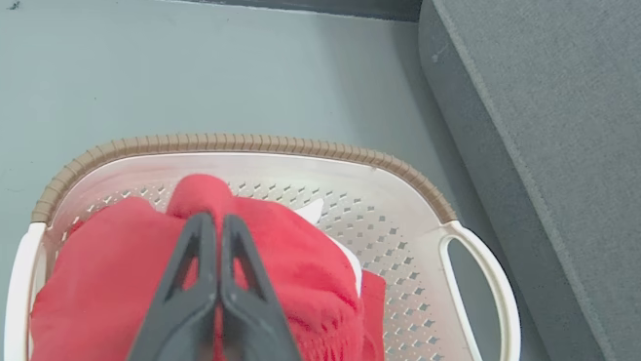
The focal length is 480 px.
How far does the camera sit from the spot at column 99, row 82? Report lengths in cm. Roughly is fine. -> roughly 46 centimetres
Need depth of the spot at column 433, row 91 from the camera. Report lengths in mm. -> roughly 621 millimetres
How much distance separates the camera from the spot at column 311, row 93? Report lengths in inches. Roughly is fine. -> roughly 23 inches
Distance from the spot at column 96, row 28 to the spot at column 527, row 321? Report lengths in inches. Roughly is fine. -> roughly 23 inches
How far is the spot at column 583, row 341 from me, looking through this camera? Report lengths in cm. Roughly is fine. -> roughly 46 centimetres
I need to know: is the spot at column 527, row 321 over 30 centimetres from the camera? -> yes
